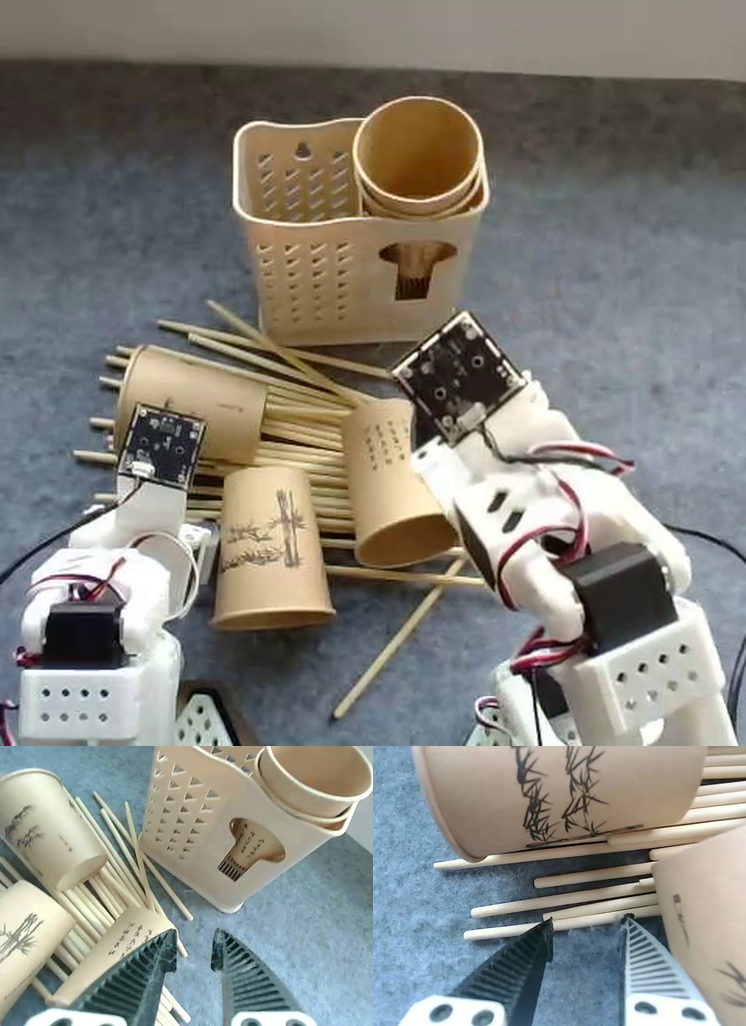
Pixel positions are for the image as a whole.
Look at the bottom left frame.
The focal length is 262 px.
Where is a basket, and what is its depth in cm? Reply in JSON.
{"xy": [198, 839], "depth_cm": 23.5}
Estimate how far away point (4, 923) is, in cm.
16.9
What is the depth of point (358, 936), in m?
0.341
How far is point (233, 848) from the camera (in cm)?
23.2
